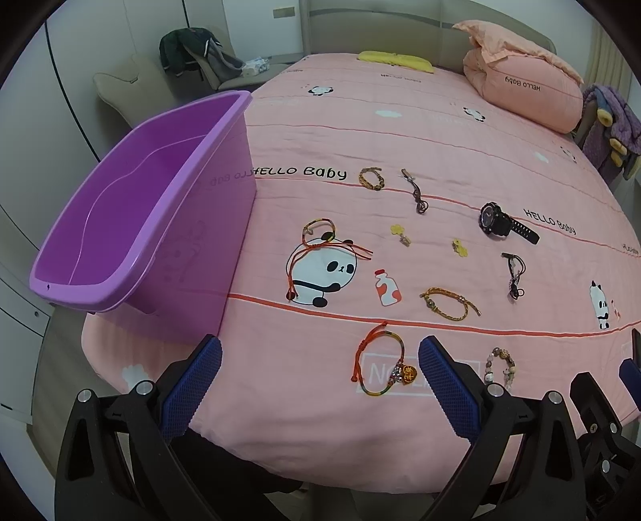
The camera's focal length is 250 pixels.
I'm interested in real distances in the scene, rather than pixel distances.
### what is distance between the spot at pixel [420, 393] and the spot at pixel [429, 218]
271 millimetres

### What's the camera's distance to the spot at pixel [412, 138]?
525 millimetres

### The spot at pixel [429, 218] — depth?
373 millimetres

